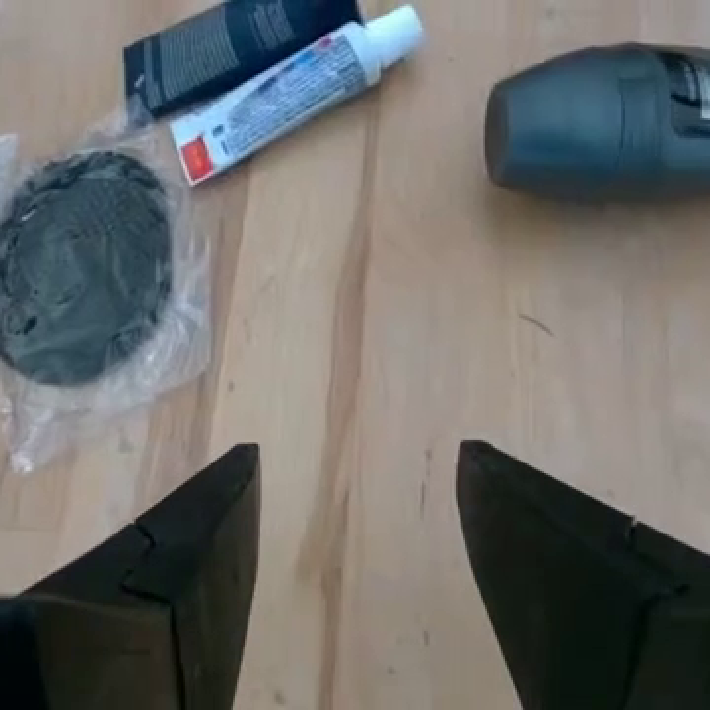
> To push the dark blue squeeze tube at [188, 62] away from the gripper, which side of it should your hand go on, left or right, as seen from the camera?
right
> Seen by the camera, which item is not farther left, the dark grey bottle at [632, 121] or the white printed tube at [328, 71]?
the dark grey bottle
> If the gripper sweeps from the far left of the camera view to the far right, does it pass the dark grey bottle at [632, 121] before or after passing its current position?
after
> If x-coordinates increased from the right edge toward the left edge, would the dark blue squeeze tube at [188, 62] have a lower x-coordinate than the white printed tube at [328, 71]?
no
